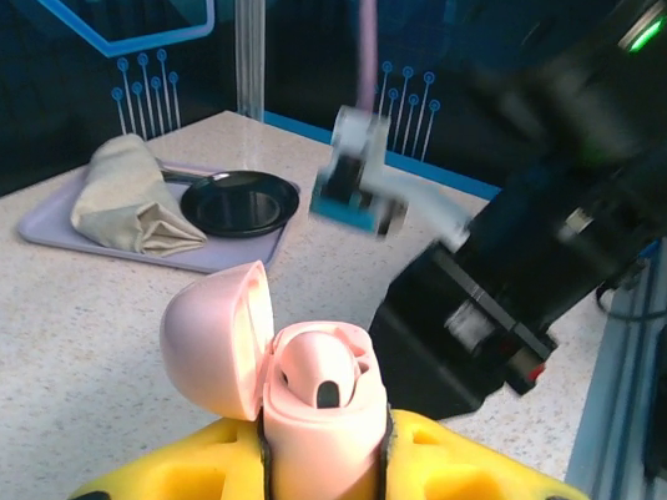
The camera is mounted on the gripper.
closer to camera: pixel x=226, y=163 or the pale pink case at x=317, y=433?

Pretty sure it's the pale pink case at x=317, y=433.

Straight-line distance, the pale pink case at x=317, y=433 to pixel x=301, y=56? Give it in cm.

87.9cm

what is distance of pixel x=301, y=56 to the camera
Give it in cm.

Its depth is about 86.5cm.

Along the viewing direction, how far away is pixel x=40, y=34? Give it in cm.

I'd estimate 59.4cm.

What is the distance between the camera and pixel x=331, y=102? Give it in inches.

Pixel x=331, y=102 sits about 34.5in away.

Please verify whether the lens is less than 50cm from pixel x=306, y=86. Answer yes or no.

No

